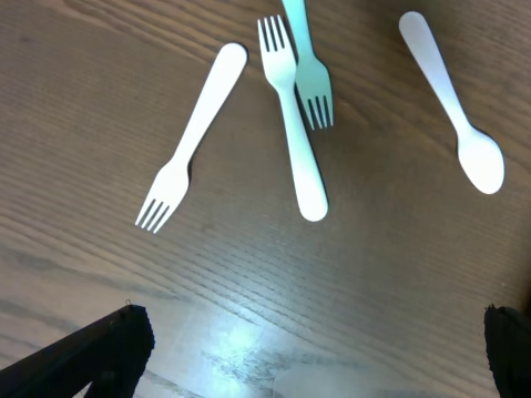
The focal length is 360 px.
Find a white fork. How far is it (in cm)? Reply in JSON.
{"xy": [167, 192], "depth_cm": 28.4}
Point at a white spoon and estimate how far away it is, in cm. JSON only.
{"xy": [478, 149], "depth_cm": 28.6}
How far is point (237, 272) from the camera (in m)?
0.286
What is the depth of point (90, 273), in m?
0.284
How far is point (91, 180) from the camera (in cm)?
28.5
